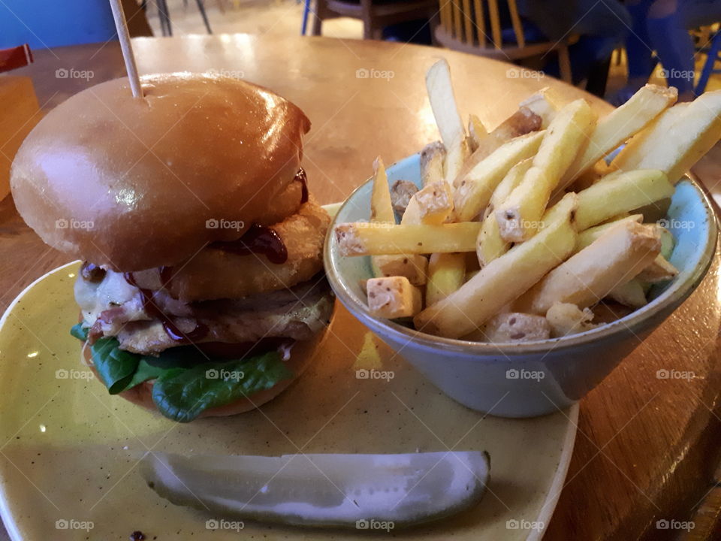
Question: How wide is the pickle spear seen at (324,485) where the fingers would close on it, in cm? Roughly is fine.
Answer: About 2 cm

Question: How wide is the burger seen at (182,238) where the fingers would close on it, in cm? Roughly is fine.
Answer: About 9 cm

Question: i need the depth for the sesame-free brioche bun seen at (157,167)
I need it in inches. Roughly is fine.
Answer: About 11 in

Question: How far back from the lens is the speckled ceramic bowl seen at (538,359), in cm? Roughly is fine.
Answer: About 24 cm

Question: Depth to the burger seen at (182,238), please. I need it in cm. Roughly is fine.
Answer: About 29 cm

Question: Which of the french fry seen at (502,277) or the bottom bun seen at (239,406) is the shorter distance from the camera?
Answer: The french fry

